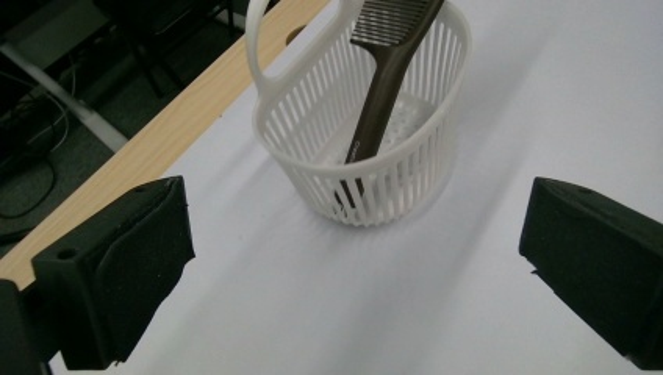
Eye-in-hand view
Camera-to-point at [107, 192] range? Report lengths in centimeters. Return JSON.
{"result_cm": 34.0}

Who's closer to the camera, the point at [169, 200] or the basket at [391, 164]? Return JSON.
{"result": "point at [169, 200]"}

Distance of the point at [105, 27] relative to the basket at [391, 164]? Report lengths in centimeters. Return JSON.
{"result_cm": 163.3}

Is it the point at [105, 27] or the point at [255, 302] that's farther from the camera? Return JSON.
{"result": "point at [105, 27]"}

